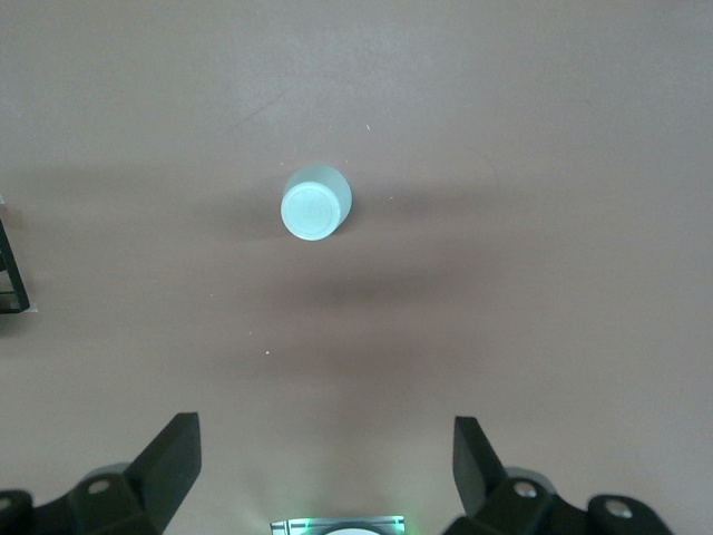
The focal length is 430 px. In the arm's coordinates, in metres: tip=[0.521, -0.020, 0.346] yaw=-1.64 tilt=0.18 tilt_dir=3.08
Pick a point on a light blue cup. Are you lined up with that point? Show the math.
Light blue cup: pixel (318, 194)
Where the gripper would land: (345, 233)
Gap right in the image ~ -0.023 m
Gap up in the image ~ 0.056 m
Image right, in the arm's axes = (cos(yaw), sin(yaw)) = (cos(-1.64), sin(-1.64)) = (-0.069, -0.998)
Image up, in the arm's axes = (-sin(yaw), cos(yaw)) = (0.998, -0.069)
Move = gap right * image right + gap up * image up = -0.023 * (-0.069, -0.998) + 0.056 * (0.998, -0.069) = (0.057, 0.019) m
New position = tip + move = (0.521, -0.020) + (0.057, 0.019) = (0.578, -0.001) m
Length of the move = sqrt(0.057**2 + 0.019**2) = 0.060 m
Lined up (within 0.02 m)? 0.060 >= 0.02, so no
